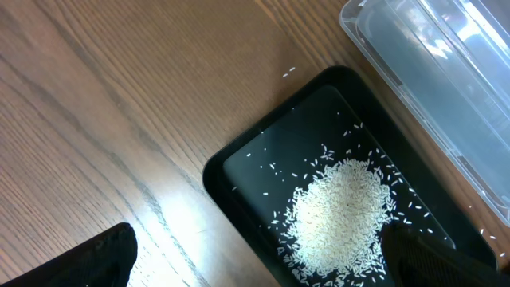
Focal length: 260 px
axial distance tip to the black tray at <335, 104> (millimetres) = 208
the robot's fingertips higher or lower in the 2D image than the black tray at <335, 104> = lower
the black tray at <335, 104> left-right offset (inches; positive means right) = +3.5
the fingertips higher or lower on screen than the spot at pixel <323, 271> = higher
